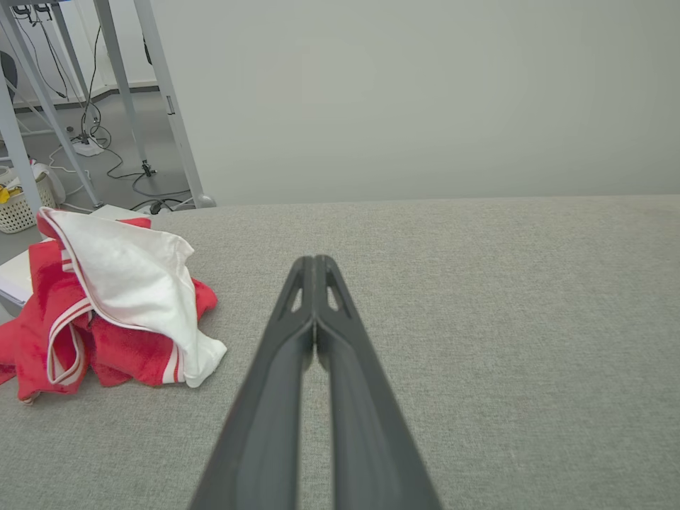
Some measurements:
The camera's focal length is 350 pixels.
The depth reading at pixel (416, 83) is 53.8cm.
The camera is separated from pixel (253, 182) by 66.0cm.
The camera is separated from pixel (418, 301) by 29.5cm.
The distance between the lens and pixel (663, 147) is 57.7cm.
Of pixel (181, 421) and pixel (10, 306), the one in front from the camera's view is pixel (181, 421).
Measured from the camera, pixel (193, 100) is 56.9cm away.
